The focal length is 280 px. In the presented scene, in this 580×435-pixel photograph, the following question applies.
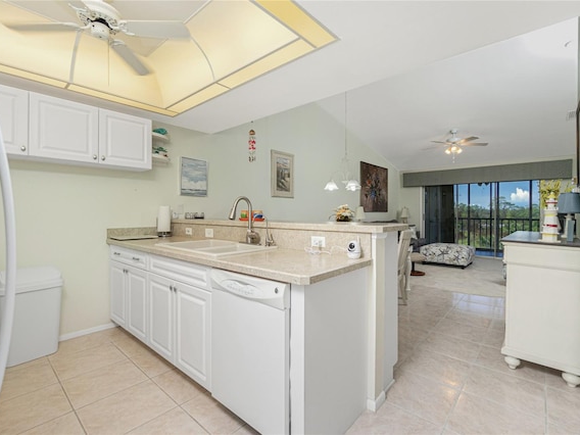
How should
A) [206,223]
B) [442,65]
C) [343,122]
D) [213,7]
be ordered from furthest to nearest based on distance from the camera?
1. [343,122]
2. [442,65]
3. [206,223]
4. [213,7]

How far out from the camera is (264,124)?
15.7 feet

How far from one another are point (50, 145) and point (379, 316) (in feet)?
9.46

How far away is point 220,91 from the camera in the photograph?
258cm

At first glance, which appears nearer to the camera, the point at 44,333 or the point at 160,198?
the point at 44,333

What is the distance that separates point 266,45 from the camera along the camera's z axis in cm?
208

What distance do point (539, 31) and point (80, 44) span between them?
15.7 ft

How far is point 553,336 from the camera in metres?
1.89

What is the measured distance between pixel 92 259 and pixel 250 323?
236 cm

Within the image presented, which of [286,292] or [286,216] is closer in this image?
[286,292]

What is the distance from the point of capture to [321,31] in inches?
69.4

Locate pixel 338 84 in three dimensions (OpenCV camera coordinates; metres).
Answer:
(0.42, -1.14, 2.41)

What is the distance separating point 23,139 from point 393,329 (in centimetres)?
316

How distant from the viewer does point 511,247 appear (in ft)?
6.85

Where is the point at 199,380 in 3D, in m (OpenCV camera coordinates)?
(-0.56, 1.02, 1.81)

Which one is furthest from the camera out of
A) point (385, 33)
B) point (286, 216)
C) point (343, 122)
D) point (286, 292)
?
point (343, 122)

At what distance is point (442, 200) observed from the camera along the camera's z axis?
321 inches

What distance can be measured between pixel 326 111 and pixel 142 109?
403cm

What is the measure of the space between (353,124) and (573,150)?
4720mm

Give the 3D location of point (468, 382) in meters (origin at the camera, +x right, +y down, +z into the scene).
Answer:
(1.26, 1.16, 1.93)

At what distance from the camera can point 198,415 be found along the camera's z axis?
1702 millimetres

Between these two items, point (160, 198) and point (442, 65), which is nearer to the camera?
point (160, 198)

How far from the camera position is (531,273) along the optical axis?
1991 mm
